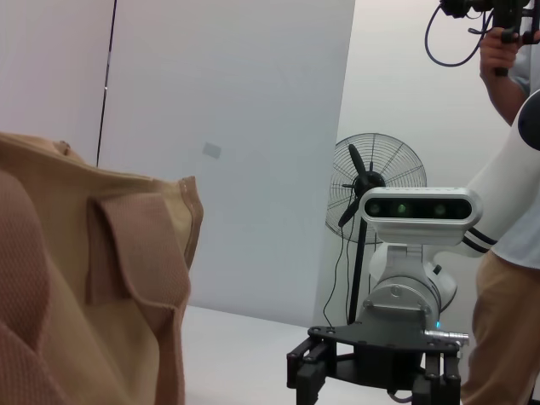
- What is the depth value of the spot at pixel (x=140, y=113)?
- Measured from the camera, the spot at pixel (x=140, y=113) is 0.904m away.
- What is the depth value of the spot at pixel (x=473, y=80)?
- Measured from the camera, the spot at pixel (x=473, y=80) is 2.215m away.
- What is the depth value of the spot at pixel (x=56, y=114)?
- Measured from the camera, the spot at pixel (x=56, y=114) is 0.786m away.
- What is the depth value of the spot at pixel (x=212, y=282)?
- Measured from the camera, the spot at pixel (x=212, y=282) is 0.916m away.
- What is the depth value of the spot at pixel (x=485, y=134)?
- Measured from the camera, the spot at pixel (x=485, y=134) is 2.228m away.
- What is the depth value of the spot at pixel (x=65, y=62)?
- Measured from the camera, the spot at pixel (x=65, y=62) is 0.787m away.
